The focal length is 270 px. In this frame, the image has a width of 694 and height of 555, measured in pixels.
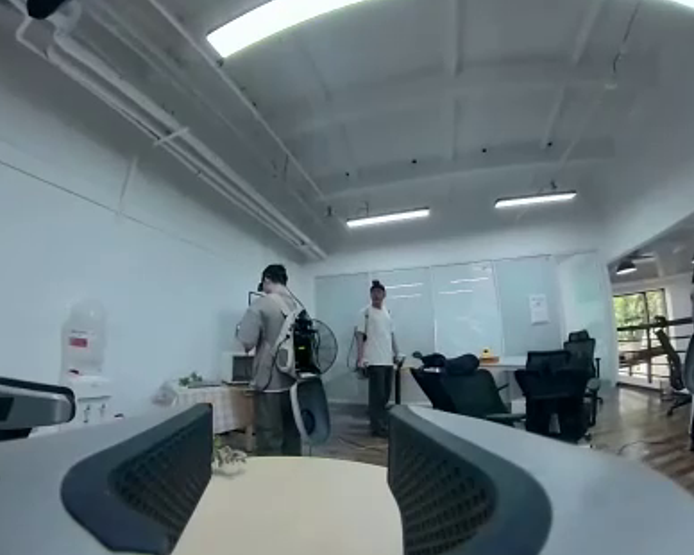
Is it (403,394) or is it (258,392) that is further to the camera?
(403,394)

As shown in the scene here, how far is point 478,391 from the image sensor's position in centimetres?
177.1

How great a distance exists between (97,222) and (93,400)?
1.30 meters

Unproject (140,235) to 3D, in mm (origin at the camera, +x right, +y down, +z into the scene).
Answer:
(-1751, -367, 1876)

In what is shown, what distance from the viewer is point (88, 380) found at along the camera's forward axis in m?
1.16

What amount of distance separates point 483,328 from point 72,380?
503.3 centimetres

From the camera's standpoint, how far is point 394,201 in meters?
4.75

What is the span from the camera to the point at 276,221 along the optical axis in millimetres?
3429

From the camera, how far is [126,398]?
156.0 cm

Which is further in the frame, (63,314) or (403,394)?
(403,394)

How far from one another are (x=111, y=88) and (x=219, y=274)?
6.926 feet

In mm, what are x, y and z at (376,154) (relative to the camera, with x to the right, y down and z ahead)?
(460, -1759, 3726)

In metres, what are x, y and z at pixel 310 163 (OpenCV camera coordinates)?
(-0.512, -1.696, 3.804)

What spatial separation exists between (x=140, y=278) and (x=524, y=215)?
5.65 meters

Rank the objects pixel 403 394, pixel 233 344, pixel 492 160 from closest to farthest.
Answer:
1. pixel 233 344
2. pixel 492 160
3. pixel 403 394

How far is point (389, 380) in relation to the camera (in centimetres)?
309.8

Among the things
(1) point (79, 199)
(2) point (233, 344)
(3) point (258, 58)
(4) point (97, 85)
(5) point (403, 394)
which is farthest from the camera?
(5) point (403, 394)

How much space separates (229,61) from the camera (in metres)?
2.02

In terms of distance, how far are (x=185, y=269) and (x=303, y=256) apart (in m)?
2.98

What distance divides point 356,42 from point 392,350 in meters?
3.30

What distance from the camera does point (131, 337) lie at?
5.577ft

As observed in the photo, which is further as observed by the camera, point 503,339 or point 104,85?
point 503,339

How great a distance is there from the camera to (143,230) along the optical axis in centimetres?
190.9
